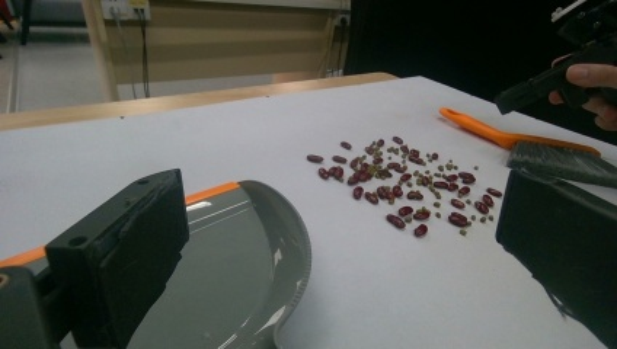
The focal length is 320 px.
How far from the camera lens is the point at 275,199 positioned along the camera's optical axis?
0.776 ft

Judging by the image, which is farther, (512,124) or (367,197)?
(512,124)

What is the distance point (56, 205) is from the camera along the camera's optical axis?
0.235 meters

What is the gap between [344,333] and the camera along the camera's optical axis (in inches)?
7.04

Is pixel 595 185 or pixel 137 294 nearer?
pixel 137 294

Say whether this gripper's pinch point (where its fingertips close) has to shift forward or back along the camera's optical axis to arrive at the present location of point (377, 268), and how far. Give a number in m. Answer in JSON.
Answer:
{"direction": "forward", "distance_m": 0.111}

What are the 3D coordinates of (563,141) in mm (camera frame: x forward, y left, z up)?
(419, -342, 44)

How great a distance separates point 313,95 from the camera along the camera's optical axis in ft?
1.697

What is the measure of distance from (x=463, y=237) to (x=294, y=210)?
0.147m

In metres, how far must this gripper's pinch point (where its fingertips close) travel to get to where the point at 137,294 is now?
0.069

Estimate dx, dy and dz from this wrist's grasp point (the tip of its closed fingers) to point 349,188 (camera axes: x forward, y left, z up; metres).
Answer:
(0.191, -0.030, -0.011)

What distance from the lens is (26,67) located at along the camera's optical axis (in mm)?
2387

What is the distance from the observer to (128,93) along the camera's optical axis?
142.7 centimetres

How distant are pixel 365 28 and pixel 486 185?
1302mm

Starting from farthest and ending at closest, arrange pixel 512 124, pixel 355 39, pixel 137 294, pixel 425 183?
pixel 355 39 → pixel 512 124 → pixel 425 183 → pixel 137 294

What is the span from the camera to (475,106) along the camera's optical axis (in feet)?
1.866

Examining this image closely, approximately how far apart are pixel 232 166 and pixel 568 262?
275mm

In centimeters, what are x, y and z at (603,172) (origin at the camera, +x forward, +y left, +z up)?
(36.4, -34.2, 0.3)

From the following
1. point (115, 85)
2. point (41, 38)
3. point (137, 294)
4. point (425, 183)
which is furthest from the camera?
point (41, 38)

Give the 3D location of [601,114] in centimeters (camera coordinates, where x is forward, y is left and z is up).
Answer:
(36.4, -34.0, 7.0)

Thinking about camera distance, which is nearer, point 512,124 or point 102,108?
point 102,108

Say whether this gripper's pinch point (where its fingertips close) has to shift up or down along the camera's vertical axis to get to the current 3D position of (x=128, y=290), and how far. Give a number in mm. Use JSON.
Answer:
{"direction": "down", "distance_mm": 21}

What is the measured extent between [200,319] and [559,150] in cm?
46.3

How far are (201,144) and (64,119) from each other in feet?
0.597

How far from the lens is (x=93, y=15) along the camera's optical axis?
1255 millimetres

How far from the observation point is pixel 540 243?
0.078 m

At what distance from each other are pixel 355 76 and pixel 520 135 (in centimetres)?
37.2
